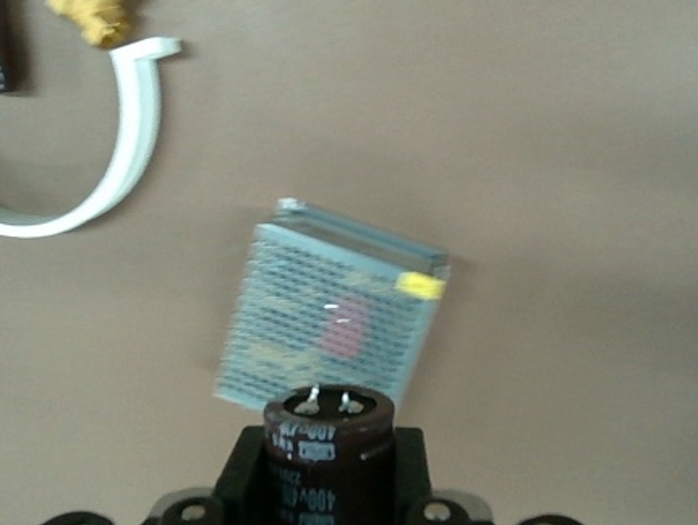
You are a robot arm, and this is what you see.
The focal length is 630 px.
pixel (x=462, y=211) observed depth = 35 cm
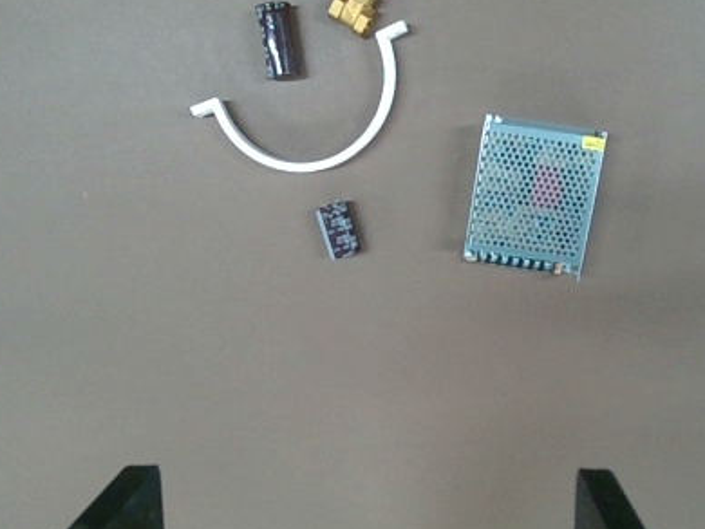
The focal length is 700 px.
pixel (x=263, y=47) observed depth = 62 cm
